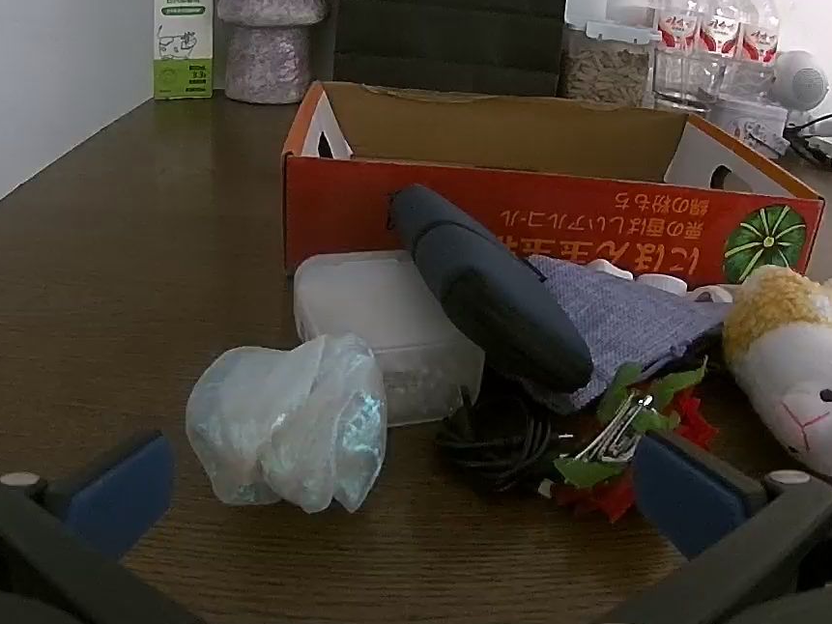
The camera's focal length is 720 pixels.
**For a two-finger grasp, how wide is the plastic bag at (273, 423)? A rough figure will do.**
7 cm

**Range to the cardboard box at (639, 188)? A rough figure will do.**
39 cm

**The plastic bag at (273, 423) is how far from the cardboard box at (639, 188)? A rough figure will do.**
26 cm

